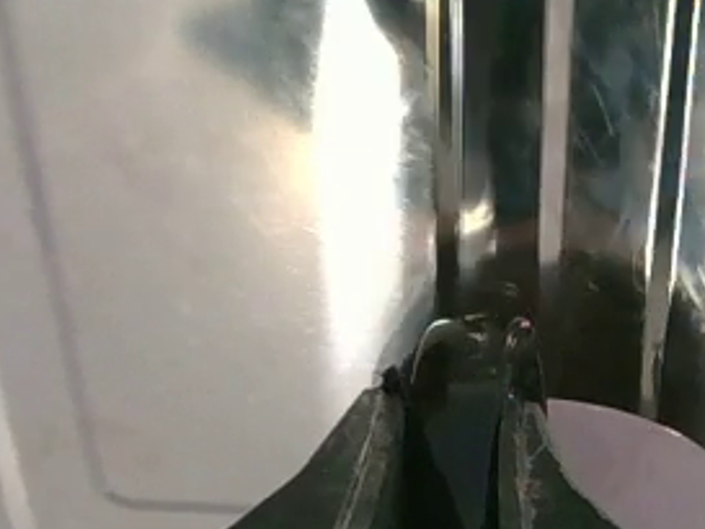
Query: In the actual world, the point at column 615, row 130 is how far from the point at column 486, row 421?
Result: 0.08 metres
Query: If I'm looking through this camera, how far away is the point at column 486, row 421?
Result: 0.13 metres
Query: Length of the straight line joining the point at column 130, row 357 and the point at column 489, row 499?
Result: 0.13 metres
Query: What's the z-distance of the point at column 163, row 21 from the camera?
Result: 0.20 metres
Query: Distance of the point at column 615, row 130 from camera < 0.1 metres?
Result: no
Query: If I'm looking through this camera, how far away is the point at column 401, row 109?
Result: 0.20 metres
